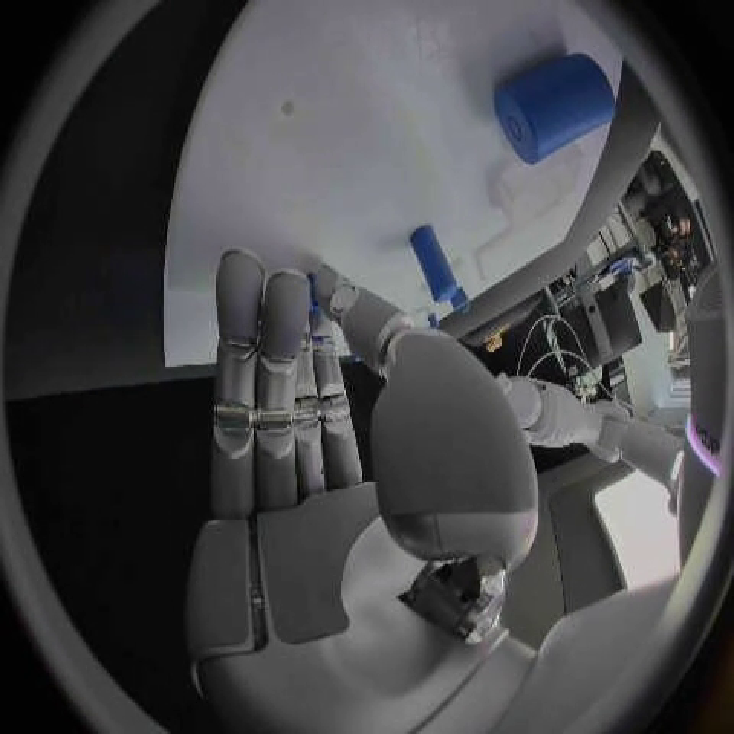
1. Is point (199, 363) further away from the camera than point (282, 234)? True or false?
true
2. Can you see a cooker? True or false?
false
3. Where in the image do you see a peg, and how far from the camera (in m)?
(433, 265), 0.110 metres
